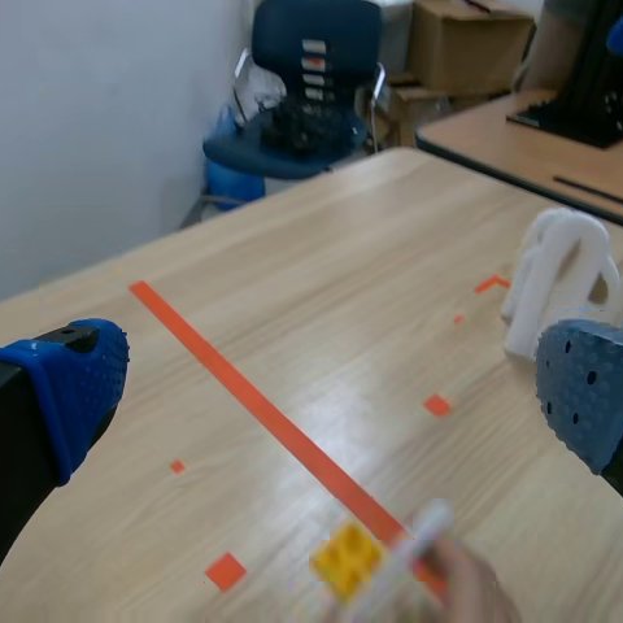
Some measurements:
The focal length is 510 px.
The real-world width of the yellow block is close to 4.1cm.
